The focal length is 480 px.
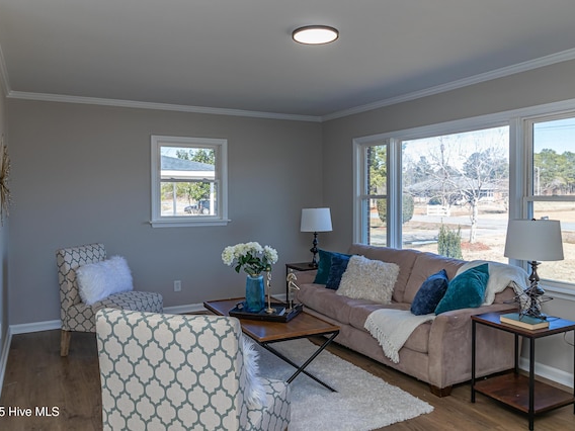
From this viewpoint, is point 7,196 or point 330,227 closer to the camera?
point 7,196

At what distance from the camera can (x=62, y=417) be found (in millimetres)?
3113

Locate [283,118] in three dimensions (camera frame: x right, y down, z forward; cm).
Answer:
(-5, -128, 633)

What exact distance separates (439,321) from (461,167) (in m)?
1.84

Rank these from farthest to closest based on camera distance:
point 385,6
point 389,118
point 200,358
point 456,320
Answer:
point 389,118
point 456,320
point 385,6
point 200,358

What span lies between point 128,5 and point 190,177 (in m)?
3.23

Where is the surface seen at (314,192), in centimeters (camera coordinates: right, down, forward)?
(37, -31, 658)

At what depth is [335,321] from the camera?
4413mm

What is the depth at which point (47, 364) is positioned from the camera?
407cm

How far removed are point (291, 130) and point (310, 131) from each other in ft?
0.94

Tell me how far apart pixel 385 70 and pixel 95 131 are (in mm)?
3189

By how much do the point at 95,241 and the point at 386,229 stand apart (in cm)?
325

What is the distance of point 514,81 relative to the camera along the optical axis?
395cm

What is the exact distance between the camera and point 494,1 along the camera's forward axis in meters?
2.64

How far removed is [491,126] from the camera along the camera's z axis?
13.8ft

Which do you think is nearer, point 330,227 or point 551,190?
point 551,190

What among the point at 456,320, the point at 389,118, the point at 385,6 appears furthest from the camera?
the point at 389,118

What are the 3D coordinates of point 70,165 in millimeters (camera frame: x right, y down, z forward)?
(-2332, -538, 5174)

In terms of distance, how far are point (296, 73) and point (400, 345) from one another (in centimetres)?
242

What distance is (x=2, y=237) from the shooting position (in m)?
4.17

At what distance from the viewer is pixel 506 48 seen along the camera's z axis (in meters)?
3.44

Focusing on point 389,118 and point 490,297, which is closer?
point 490,297

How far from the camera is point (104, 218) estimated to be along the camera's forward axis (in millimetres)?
5338
